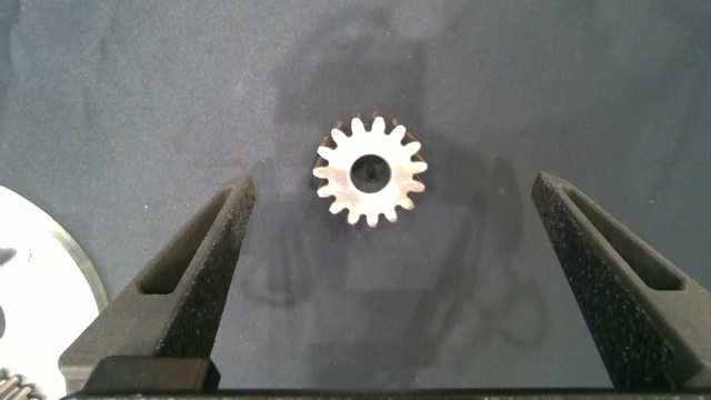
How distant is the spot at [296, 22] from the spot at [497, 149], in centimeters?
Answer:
9.9 centimeters
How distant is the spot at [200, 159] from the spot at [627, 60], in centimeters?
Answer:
18.4 centimeters
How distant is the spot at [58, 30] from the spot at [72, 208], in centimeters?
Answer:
7.6 centimeters
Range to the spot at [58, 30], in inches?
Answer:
5.6 inches
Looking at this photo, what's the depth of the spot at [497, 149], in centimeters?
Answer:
15.7 centimeters
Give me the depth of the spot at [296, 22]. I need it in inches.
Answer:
5.6 inches
